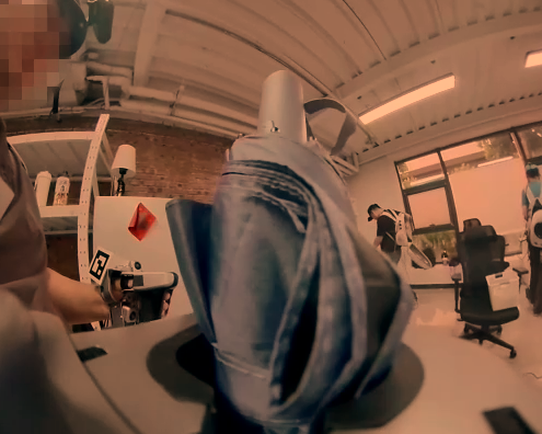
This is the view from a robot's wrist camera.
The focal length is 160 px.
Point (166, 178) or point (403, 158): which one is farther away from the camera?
Point (403, 158).
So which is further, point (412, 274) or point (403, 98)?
Point (412, 274).
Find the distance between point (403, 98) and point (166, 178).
8.5 feet.
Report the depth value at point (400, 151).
9.0 feet.
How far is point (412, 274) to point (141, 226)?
12.7 feet.
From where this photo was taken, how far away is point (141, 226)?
2.5 feet.
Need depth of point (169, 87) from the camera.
4.1 feet.
